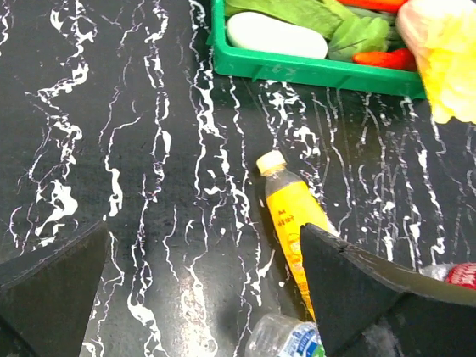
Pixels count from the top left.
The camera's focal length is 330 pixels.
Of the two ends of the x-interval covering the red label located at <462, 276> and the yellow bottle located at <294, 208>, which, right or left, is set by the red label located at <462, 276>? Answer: right
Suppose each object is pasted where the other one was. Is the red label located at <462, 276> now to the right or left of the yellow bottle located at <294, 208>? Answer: left
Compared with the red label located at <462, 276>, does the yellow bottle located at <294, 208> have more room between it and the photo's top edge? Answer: no
